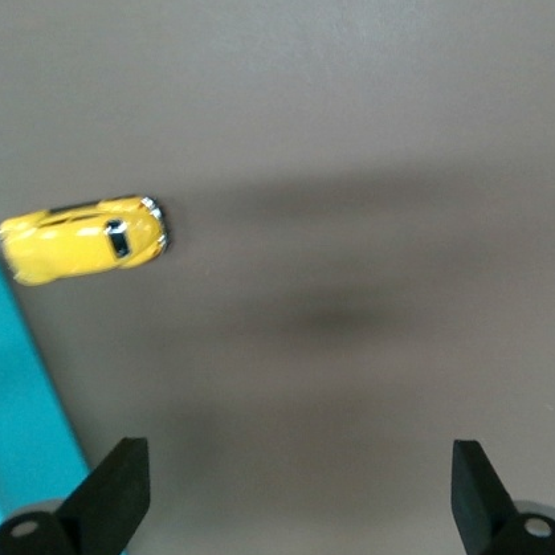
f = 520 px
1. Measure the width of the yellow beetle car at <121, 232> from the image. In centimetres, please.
approx. 5 centimetres
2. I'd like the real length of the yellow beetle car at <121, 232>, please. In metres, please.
approx. 0.11 metres
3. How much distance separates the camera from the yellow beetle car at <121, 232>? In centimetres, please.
approx. 33 centimetres
